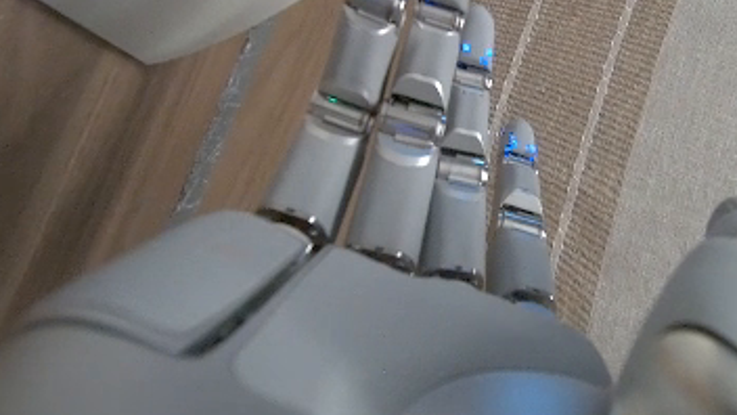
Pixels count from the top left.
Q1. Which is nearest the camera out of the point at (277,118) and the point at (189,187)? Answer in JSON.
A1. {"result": "point at (189,187)"}

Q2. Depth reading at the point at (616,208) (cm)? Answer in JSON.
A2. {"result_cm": 48.0}

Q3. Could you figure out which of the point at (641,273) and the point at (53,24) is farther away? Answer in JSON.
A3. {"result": "point at (641,273)"}

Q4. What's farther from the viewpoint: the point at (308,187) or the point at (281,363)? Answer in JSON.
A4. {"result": "point at (308,187)"}

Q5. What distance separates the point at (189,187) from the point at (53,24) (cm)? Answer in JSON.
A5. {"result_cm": 10.6}

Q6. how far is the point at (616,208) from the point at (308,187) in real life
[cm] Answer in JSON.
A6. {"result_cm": 47.8}

